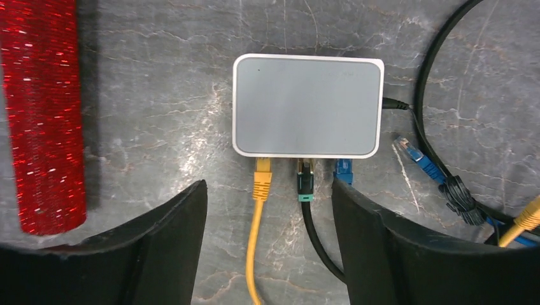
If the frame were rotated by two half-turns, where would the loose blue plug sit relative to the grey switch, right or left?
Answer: right
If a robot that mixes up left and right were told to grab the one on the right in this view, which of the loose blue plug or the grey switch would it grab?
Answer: the grey switch
